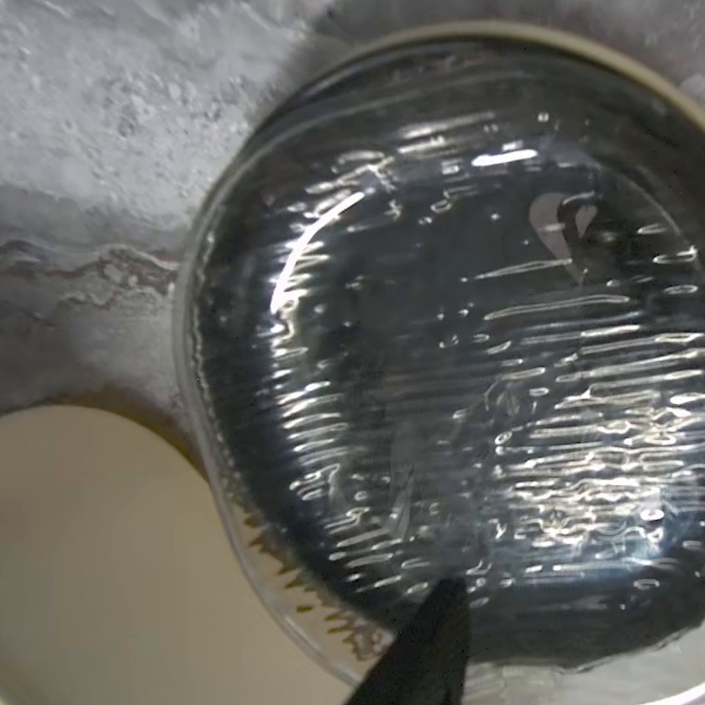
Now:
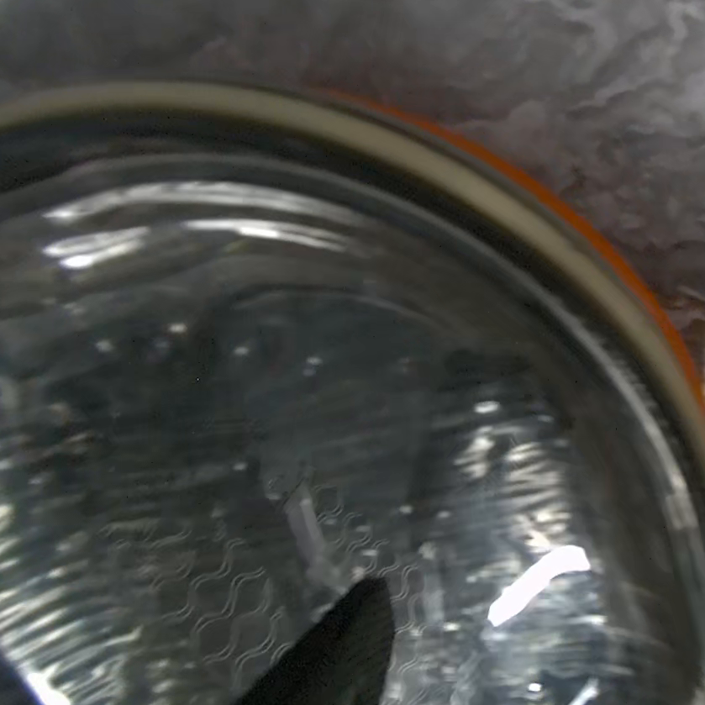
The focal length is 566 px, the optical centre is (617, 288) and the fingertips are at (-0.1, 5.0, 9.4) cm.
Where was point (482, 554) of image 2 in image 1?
[635, 391]
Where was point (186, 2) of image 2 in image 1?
out of view
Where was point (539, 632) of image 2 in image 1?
[664, 472]
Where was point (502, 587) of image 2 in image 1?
[644, 430]
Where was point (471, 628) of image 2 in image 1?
[613, 463]
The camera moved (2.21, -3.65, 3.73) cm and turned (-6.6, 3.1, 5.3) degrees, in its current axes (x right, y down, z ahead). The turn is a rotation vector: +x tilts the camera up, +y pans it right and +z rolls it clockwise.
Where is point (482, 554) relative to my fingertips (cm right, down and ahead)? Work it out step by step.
Same point in image 1: (635, 391)
Lens distortion: small
With the camera's turn undone = (635, 391) rotated by (6.6, -3.1, -5.3) degrees = (611, 324)
Disparity in y = 324 - 554 = -230 px
Pixels from centre = 324 - 288 = 36 px
Depth = (focal length * move down - pixels from centre * move ahead) / disparity = (566 * (-3.65) - 36 * 3.73) / (-230) = (-2065.9 - 134.28) / (-230) = -2200.18 / (-230) = 9.6 cm
Right of the camera ~ -2.3 cm
Down from the camera ~ 4.2 cm
Offset = (right, down, depth) - fingertips = (-2.3, 4.2, 9.6) - (-0.1, 5.0, 9.4) = (-2.2, -0.8, 0.2) cm
Would the fingertips close on that exact spot? maybe
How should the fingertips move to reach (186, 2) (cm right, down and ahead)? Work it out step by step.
Same point in image 1: out of view, so can't triangulate
Depth by eye ~ 9.4 cm
Right of the camera ~ -7.2 cm
Down from the camera ~ -4.5 cm
Offset = (right, down, depth) - fingertips = (-7.2, -4.5, 9.4) - (-0.1, 5.0, 9.4) = (-7.1, -9.5, 0.0) cm
Would the fingertips close on that exact spot? no
